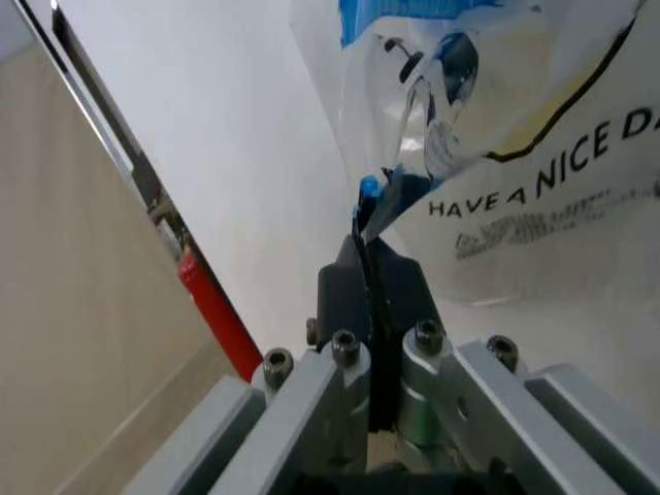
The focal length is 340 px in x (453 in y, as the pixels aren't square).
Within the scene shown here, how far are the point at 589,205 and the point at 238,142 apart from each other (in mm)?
487

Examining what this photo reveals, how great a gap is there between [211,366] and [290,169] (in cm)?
127.2

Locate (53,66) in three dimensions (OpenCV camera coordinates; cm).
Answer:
(-139.3, -70.7, 169.6)

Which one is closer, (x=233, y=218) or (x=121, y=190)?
(x=233, y=218)

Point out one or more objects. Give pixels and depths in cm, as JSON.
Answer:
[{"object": "bag", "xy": [536, 135], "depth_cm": 27.8}]

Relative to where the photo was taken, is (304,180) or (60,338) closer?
(304,180)

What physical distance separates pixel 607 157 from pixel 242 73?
44.3 centimetres

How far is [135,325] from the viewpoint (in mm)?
1766

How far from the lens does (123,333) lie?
1737 mm

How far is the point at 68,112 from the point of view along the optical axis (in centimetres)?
169.1

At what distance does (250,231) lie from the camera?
0.681m

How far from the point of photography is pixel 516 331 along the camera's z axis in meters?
0.402

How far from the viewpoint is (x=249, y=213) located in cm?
65.4

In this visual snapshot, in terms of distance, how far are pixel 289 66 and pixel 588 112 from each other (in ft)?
1.069

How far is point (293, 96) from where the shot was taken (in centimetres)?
45.5

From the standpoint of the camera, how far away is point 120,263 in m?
1.744

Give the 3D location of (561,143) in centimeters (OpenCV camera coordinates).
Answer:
(19.9, -6.7, 27.8)

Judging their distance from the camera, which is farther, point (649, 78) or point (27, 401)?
point (27, 401)
